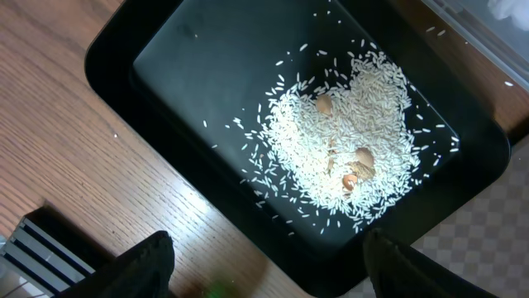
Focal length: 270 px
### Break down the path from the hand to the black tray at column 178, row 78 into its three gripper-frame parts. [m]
0.07 left, 0.03 up, 0.16 forward

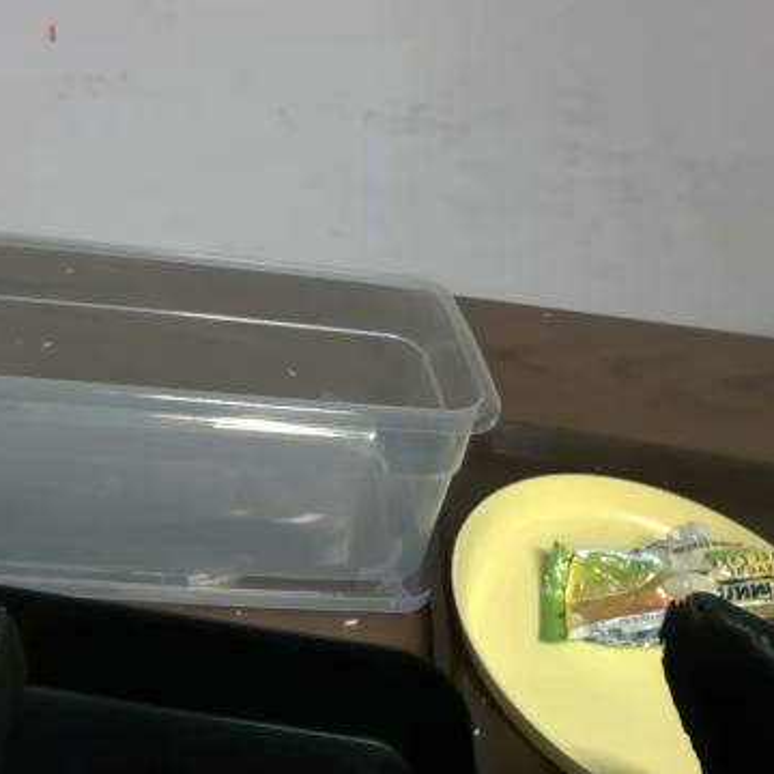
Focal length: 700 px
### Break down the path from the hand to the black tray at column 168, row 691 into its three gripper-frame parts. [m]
0.06 left, 0.14 down, 0.11 forward

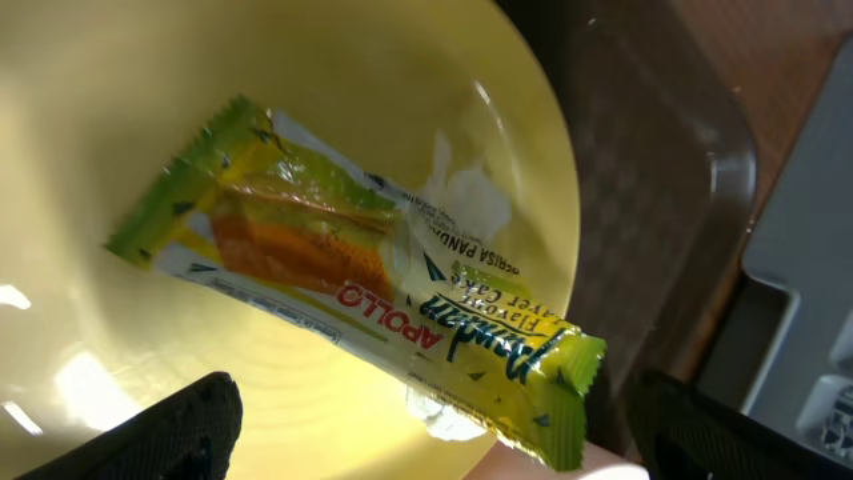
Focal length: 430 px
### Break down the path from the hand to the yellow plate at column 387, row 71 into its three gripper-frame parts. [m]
0.01 left, 0.06 up, 0.06 forward

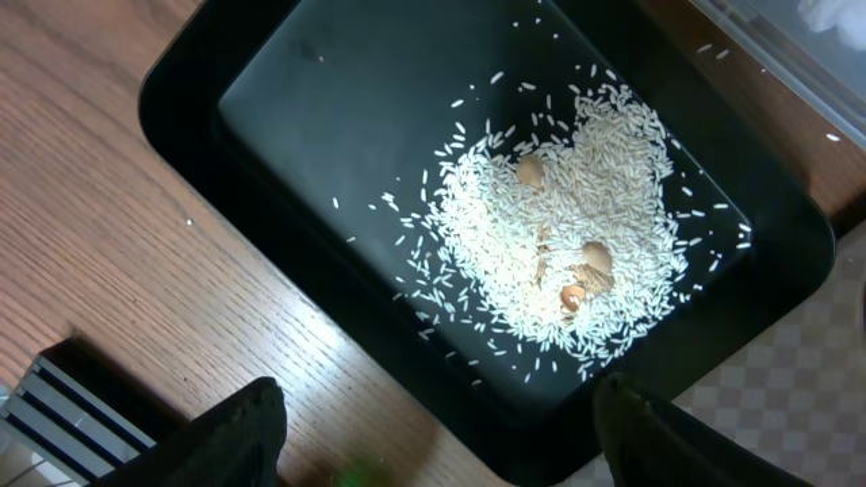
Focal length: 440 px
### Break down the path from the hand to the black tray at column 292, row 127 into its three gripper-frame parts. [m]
0.07 left, 0.03 up, 0.16 forward

